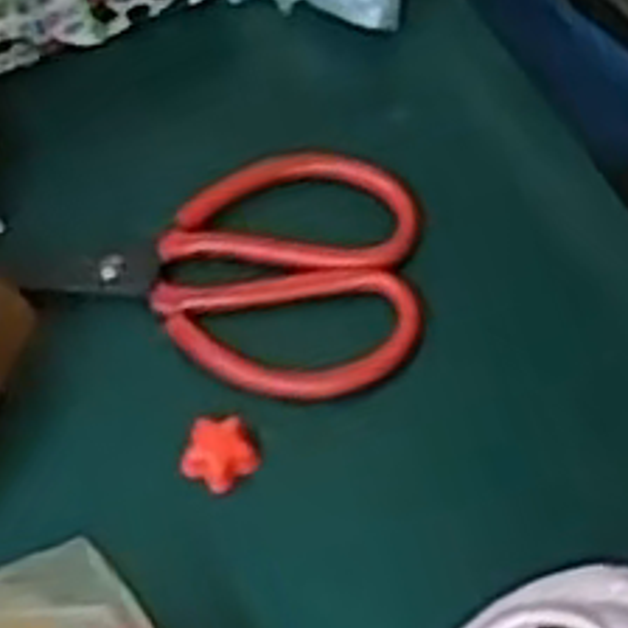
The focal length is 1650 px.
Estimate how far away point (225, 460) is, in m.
0.595
